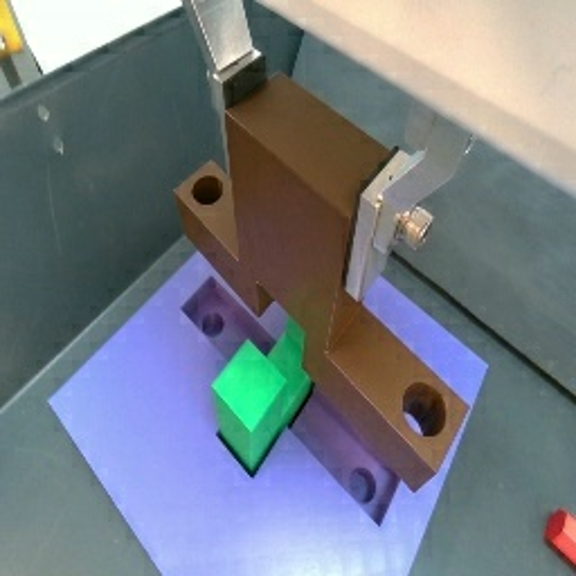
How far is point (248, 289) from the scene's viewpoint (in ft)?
0.665

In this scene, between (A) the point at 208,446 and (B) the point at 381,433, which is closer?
(B) the point at 381,433

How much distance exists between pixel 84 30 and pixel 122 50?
7.2 centimetres

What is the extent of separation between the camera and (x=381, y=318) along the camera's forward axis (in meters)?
0.286

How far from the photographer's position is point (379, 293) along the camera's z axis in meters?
0.297

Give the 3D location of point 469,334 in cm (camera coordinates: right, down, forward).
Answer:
(18.8, 3.5, 35.1)

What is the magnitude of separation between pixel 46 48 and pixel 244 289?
25.2 centimetres

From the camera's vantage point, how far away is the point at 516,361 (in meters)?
0.341

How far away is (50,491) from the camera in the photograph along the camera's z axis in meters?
0.259

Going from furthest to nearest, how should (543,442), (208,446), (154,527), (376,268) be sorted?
1. (543,442)
2. (208,446)
3. (154,527)
4. (376,268)

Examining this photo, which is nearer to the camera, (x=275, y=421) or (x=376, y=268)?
(x=376, y=268)

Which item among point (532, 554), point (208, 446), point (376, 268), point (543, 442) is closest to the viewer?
point (376, 268)

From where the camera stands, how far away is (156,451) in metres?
0.226

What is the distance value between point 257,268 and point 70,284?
0.689 ft

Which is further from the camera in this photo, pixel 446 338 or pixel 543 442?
pixel 543 442

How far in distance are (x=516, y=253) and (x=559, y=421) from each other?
0.120 m

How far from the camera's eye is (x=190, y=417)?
0.238m

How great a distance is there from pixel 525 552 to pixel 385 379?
0.207 metres

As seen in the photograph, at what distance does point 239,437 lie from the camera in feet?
0.676

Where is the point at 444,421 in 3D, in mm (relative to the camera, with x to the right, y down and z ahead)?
(74, 46, 158)

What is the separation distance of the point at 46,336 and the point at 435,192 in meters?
0.380

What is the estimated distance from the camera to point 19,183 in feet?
0.828

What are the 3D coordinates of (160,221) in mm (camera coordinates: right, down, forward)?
(-123, -50, 357)
